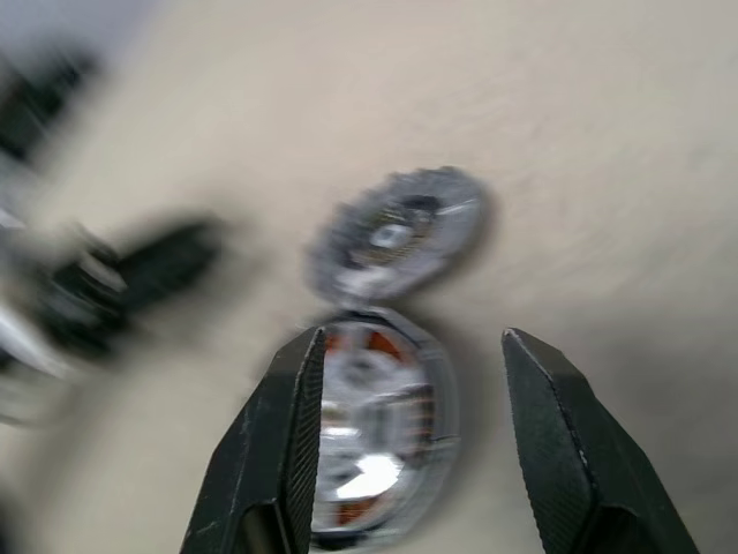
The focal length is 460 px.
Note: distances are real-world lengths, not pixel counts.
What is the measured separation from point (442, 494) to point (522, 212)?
4.24 inches

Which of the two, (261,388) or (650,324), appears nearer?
(261,388)

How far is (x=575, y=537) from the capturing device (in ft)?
0.21

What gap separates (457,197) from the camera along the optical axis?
0.19m

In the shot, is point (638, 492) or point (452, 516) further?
point (452, 516)

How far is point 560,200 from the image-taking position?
0.574ft

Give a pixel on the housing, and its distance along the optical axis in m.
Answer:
[375,433], 0.147 m

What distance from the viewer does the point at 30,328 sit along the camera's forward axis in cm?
23.6

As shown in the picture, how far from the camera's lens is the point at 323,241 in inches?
8.36

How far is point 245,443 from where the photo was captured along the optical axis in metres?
0.07

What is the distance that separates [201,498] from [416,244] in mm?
138

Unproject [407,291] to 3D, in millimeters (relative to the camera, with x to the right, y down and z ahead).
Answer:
(17, 6, 179)

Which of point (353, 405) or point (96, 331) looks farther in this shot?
point (96, 331)

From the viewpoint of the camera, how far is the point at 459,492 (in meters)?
0.13

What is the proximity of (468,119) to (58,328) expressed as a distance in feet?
0.79

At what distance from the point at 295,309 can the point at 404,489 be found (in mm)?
97

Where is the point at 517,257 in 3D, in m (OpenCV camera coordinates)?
(0.057, -0.007, 0.170)

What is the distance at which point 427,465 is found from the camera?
13.8 cm
